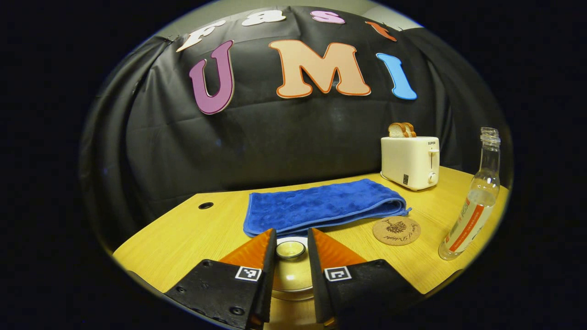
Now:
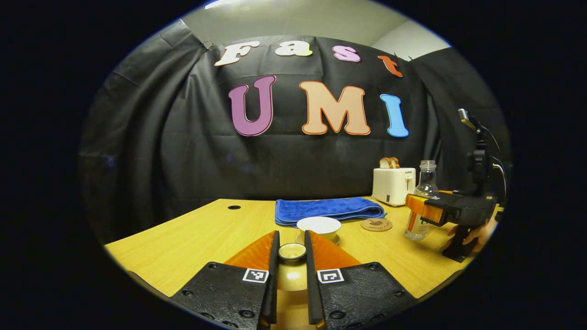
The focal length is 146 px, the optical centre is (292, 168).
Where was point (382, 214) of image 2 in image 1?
[403, 209]
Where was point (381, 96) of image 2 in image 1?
[377, 55]
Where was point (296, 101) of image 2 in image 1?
[267, 63]
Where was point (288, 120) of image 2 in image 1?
[259, 86]
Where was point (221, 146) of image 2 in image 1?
[187, 133]
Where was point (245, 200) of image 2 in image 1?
[222, 192]
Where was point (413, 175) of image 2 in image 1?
[437, 147]
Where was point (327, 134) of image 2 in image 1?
[313, 95]
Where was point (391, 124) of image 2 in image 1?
[395, 84]
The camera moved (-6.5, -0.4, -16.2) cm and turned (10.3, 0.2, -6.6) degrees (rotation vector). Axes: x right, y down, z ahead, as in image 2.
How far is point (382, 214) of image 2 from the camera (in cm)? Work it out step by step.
In image 1: (403, 209)
Lens distortion: too large to triangulate
Depth by eye ≈ 35.9 cm
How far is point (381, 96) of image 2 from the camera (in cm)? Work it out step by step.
In image 1: (377, 55)
Lens distortion: too large to triangulate
Depth by eye ≈ 61.8 cm
